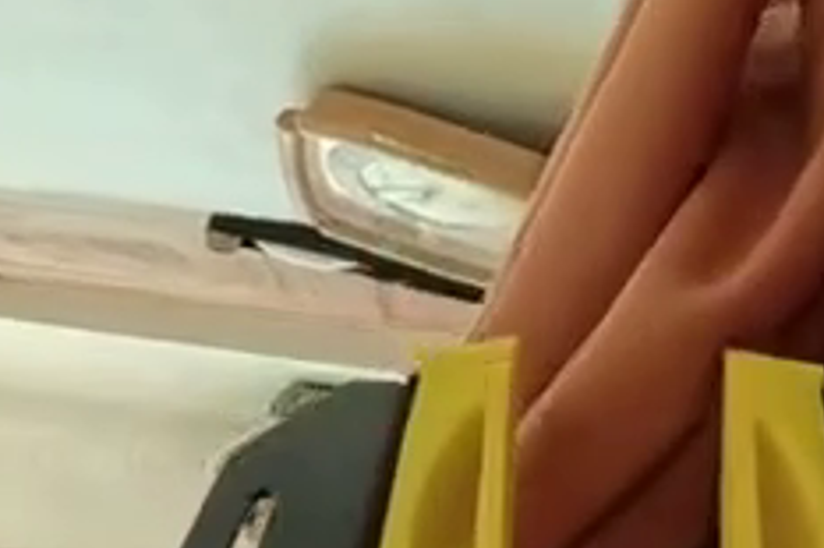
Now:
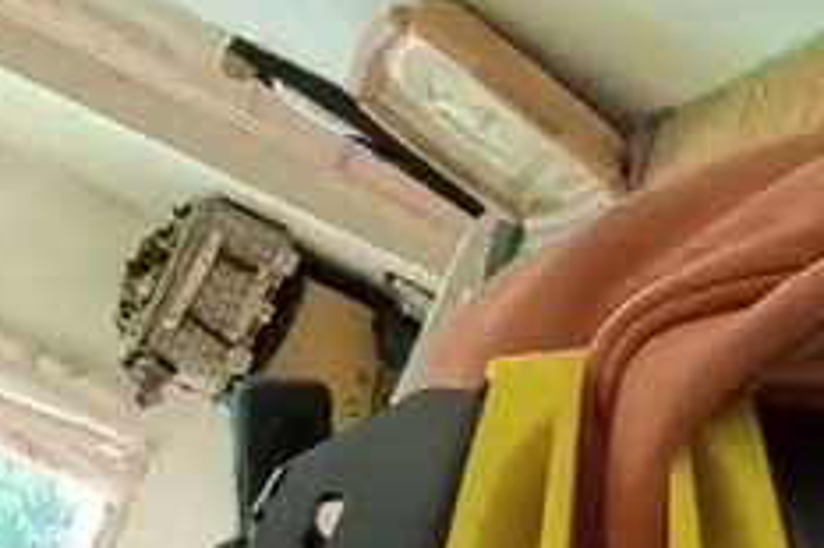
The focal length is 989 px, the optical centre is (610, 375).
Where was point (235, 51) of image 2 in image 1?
[215, 227]
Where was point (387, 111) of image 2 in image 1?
[350, 227]
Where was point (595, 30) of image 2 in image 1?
[470, 61]
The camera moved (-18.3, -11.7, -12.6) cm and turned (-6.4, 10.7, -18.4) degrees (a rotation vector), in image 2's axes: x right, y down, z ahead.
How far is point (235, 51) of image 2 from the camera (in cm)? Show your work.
Same point in image 1: (215, 227)
Lens distortion: too large to triangulate
Estimated depth ≈ 150.0 cm
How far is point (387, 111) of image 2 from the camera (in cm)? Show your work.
Same point in image 1: (350, 227)
Lens distortion: too large to triangulate
Estimated depth ≈ 135.7 cm
